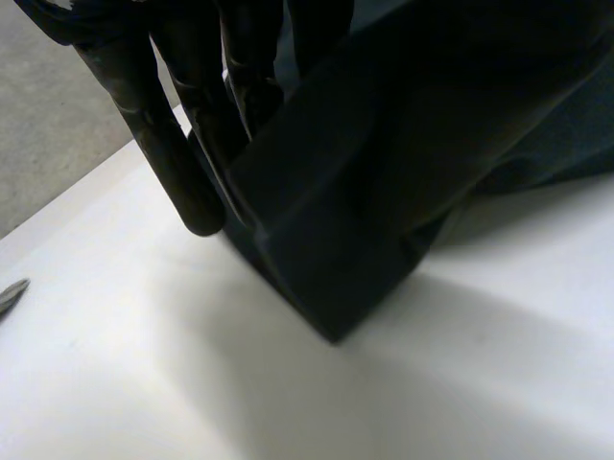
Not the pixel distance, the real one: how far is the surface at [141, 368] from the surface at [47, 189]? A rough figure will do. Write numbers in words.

Forty-six centimetres.

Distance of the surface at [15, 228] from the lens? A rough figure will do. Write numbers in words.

Forty-nine centimetres.

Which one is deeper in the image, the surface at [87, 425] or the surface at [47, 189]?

The surface at [47, 189].

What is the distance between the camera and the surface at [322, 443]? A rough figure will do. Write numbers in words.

Eleven centimetres.

